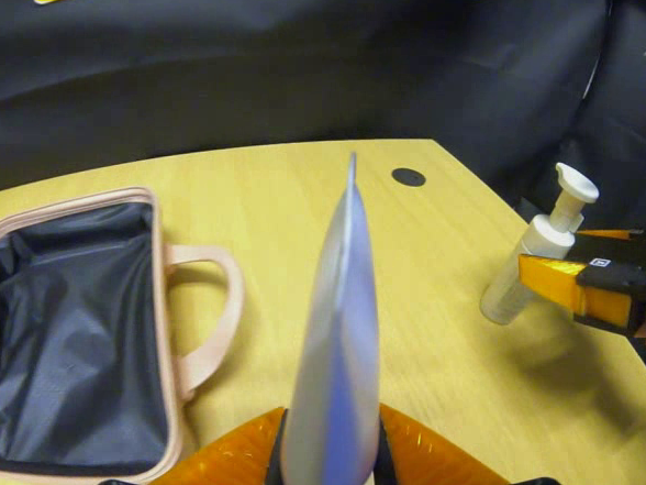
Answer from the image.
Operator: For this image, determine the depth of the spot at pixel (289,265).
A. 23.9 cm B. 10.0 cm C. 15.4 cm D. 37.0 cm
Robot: D
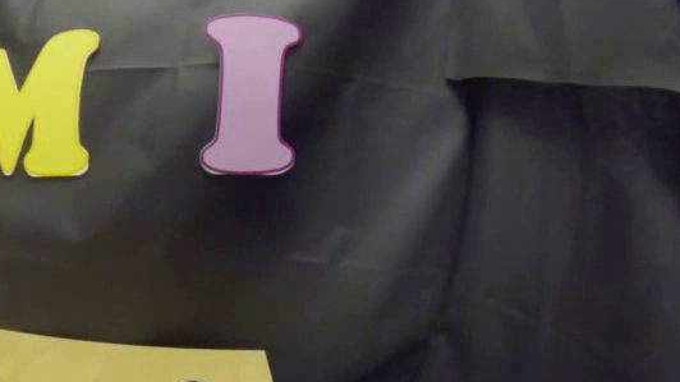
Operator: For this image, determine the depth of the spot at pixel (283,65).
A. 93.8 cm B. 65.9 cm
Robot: B
